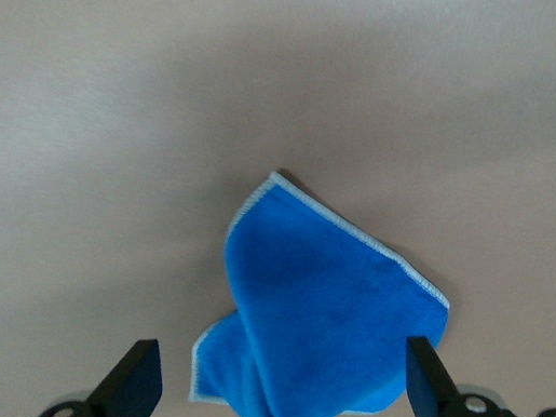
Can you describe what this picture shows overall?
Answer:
A folded blue cloth with pale stitched edges lies on a plain, greyish-beige surface. Two black gripper fingers reach in from the bottom corners, one on each side of the cloth. The rest of the surface in view is empty.
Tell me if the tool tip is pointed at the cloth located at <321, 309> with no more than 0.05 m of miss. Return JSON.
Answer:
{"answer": true}
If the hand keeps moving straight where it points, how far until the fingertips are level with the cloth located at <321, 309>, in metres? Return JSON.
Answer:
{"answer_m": 0.094}
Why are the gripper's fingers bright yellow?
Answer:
They aren't; they're black.
